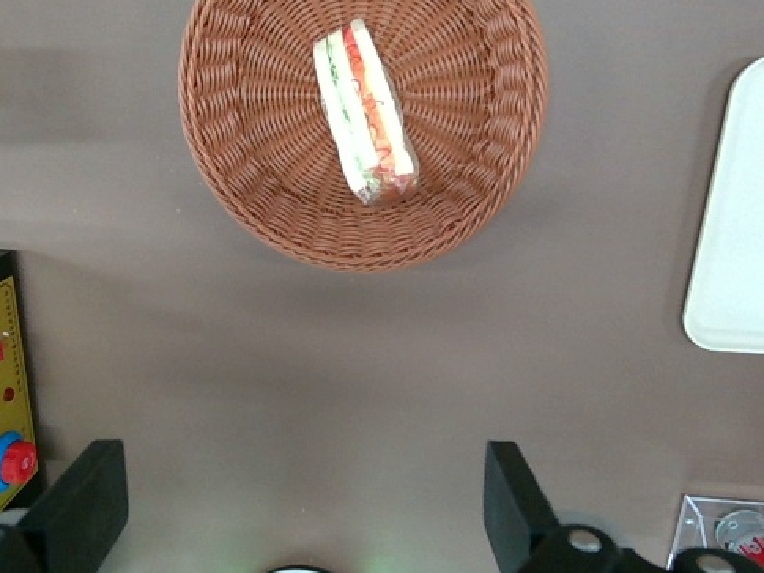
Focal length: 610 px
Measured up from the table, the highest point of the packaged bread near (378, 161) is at 12.6 centimeters.
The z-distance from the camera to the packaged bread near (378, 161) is 42.9 centimeters.
